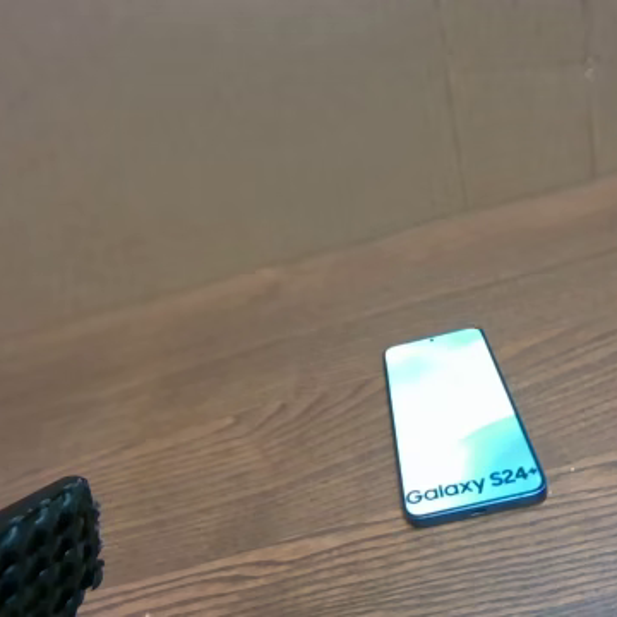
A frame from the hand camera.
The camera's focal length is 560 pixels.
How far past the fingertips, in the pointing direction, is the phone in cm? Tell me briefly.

The along-axis distance from the fingertips to the phone works out to 17 centimeters.

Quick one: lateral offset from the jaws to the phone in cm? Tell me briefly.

Taken left-right from the claw, the phone is located 6 centimeters to the right.

